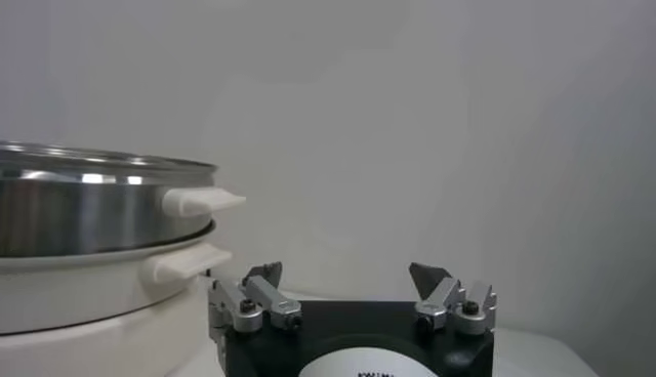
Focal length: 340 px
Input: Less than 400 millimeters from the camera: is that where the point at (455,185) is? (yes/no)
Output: No
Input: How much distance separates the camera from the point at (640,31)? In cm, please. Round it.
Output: 50 centimeters
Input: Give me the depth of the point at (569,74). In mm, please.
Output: 524 millimeters
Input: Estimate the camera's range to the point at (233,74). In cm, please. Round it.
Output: 62 centimeters
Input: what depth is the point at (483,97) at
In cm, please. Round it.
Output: 55 centimeters
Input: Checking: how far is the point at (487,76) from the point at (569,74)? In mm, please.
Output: 122 millimeters
